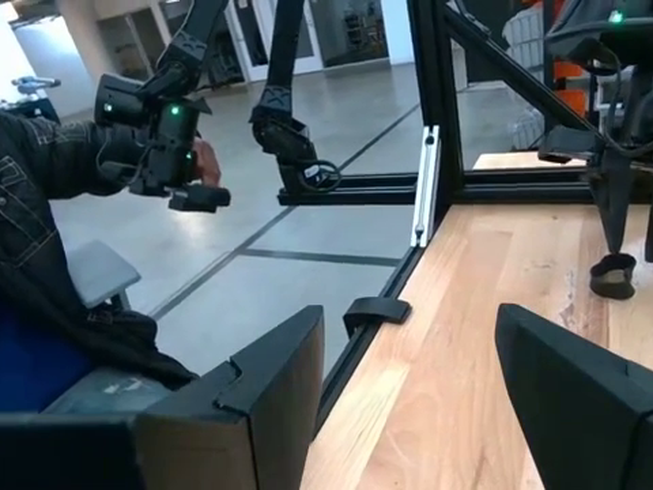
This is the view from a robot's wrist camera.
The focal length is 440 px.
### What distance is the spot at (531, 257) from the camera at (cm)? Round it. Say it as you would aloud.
Forty-three centimetres.

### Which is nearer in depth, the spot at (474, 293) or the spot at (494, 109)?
The spot at (474, 293).

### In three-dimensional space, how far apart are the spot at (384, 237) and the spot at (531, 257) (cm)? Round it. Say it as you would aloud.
One hundred eighty-eight centimetres.

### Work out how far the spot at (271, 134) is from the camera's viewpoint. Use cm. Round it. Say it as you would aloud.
Sixty-five centimetres.

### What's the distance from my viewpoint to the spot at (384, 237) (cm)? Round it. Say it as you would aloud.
Two hundred thirty centimetres.

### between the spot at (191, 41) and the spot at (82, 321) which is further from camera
The spot at (82, 321).

